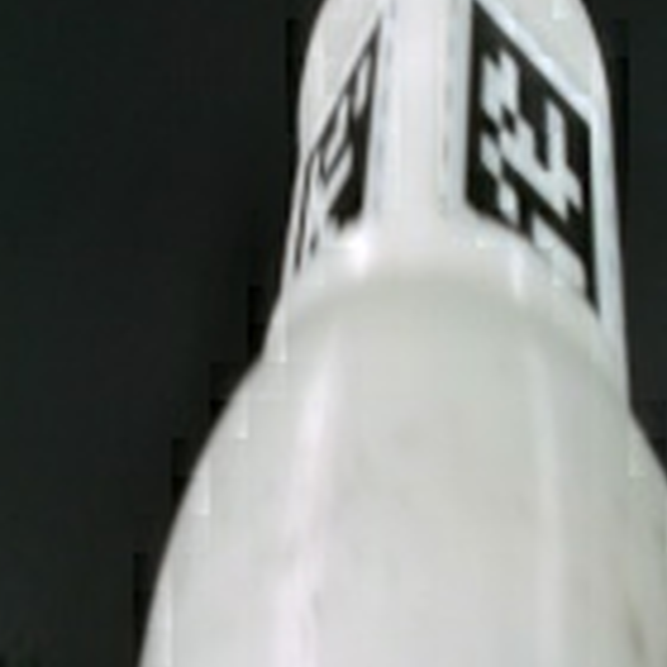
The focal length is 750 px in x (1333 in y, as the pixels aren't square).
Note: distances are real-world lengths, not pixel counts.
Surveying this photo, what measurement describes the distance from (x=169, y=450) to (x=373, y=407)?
6.6 cm

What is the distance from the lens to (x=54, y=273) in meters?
0.130

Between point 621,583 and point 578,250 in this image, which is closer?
point 621,583

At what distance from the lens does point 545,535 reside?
0.195ft

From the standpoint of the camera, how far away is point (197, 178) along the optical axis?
136 millimetres

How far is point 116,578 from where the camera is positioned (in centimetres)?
11.5

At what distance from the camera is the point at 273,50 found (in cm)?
14.5

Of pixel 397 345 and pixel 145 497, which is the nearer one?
pixel 397 345

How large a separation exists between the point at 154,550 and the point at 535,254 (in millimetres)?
65

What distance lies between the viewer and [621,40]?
149mm

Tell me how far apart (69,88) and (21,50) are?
0.011 metres

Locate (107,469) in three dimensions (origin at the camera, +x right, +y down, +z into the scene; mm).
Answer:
(-36, 12, 120)

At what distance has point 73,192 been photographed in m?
0.134

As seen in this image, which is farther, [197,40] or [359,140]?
[197,40]

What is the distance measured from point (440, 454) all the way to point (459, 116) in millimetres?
33

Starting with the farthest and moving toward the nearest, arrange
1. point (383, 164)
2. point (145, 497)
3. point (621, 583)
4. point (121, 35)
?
point (121, 35) → point (145, 497) → point (383, 164) → point (621, 583)

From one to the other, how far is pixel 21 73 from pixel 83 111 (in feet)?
0.043

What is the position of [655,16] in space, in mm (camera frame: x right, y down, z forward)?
(65, -36, 152)

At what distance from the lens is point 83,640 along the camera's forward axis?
0.112 metres

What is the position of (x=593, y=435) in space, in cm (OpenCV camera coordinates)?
(2.3, 0.5, 6.7)

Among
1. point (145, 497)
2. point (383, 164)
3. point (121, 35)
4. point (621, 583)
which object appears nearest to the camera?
point (621, 583)

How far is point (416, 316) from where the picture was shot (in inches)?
2.74
